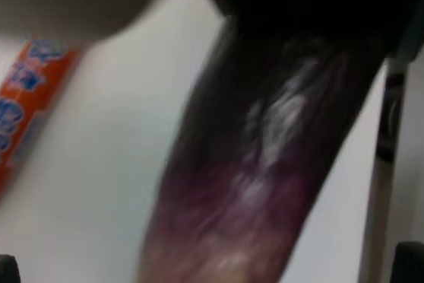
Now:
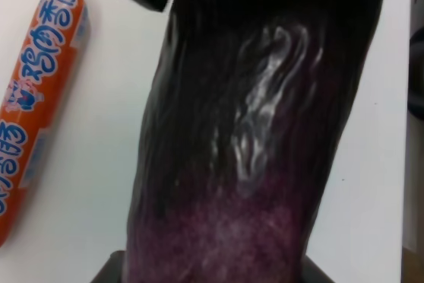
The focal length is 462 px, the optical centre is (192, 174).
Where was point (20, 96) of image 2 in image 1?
[24, 75]
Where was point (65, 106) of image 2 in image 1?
[63, 93]
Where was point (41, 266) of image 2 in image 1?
[14, 247]
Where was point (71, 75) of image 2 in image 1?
[73, 64]
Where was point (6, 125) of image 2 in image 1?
[5, 102]
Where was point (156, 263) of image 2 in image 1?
moved
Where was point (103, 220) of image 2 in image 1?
[84, 208]
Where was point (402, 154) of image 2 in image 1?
[371, 178]
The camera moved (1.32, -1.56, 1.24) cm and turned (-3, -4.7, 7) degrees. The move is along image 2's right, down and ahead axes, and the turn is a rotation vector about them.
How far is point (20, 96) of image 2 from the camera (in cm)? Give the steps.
Same point in image 1: (24, 75)
Lens distortion: small
Corrected for the turn = (24, 75) rotated by (3, 4.7, -7) degrees = (52, 71)
Shift in x = 52 - 20 = 32 px
Pixels from centre = 52 - 192 = -140 px
Depth = (focal length * move right - pixels from centre * move ahead) / shift = (462 * 1.32 - (-140) * 1.24) / 32 = (609.84 - (-173.6)) / 32 = 783.44 / 32 = 24.5 cm
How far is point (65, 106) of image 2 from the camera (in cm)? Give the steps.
Same point in image 1: (63, 93)
Lens distortion: small
Corrected for the turn = (63, 93) rotated by (3, 4.7, -7) degrees = (92, 84)
Shift in x = 92 - 65 = 27 px
Pixels from centre = 92 - 192 = -100 px
Depth = (focal length * move right - pixels from centre * move ahead) / shift = (462 * 1.32 - (-100) * 1.24) / 27 = (609.84 - (-124)) / 27 = 733.84 / 27 = 27.2 cm
